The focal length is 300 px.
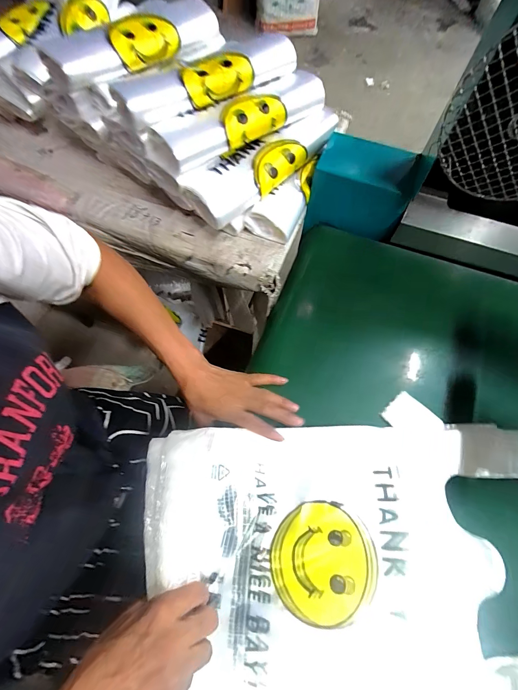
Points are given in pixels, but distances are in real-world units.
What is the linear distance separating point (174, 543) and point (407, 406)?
34.6 cm

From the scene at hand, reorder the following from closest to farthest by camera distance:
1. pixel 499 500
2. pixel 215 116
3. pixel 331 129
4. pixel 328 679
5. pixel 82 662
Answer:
pixel 82 662 → pixel 328 679 → pixel 499 500 → pixel 215 116 → pixel 331 129

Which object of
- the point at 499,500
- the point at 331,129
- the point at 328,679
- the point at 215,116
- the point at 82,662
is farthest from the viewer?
the point at 331,129

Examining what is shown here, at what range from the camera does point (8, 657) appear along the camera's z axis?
358 mm

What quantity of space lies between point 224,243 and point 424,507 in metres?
0.494

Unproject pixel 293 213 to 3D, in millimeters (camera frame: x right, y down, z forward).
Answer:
(63, -240, 551)

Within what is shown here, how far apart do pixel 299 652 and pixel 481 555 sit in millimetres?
231

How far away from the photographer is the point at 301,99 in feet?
1.706

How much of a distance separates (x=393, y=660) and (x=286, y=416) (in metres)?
0.265

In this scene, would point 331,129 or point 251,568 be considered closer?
point 251,568

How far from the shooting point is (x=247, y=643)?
31.7 cm

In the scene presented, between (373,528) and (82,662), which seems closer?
(82,662)

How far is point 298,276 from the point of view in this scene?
0.562 metres

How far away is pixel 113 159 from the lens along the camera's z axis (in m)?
0.576

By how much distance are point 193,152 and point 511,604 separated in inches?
27.78

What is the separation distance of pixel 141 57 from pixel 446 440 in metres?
0.765

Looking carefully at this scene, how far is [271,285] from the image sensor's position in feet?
1.765

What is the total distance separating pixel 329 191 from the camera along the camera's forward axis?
21.74 inches

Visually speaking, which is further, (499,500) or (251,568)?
(499,500)

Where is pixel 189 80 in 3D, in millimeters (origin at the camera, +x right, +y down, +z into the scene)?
(-107, -404, 462)

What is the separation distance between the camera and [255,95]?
0.506m

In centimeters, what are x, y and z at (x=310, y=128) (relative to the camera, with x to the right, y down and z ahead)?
(9.5, -39.5, 55.3)

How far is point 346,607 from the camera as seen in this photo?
327 millimetres
